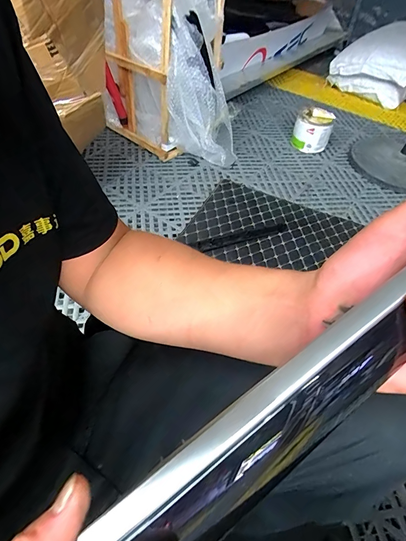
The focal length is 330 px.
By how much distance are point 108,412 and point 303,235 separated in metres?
1.009

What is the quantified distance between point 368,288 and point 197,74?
1.301 meters

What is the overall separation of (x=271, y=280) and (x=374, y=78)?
279.2cm

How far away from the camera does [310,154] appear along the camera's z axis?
5.411 ft

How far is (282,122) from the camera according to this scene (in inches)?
72.28

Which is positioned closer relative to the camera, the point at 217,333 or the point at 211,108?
the point at 217,333

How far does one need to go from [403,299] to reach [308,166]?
5.049 ft

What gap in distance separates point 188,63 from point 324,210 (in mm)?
751

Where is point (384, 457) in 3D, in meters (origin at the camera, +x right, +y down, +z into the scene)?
(0.153, 0.159, 0.280)

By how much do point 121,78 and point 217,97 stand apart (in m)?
0.432

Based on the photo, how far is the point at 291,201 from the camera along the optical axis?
1.364 meters

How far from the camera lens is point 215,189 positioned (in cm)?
136.5

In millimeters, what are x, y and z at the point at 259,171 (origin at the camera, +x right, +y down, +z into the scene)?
(249, -434, 1483)

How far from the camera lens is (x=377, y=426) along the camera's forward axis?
274mm

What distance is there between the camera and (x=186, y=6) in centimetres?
116.6

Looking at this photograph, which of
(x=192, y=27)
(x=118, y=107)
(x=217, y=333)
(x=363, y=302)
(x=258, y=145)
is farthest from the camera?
(x=258, y=145)

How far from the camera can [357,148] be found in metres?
1.650

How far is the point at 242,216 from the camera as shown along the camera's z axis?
1261mm

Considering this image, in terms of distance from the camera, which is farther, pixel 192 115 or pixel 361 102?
pixel 361 102

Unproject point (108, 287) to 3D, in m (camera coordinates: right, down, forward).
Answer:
(-0.088, 0.016, 0.309)

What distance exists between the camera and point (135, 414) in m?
0.355

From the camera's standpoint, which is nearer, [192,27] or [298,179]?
[192,27]

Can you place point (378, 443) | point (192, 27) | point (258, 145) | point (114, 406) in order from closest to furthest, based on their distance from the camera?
point (378, 443) < point (114, 406) < point (192, 27) < point (258, 145)
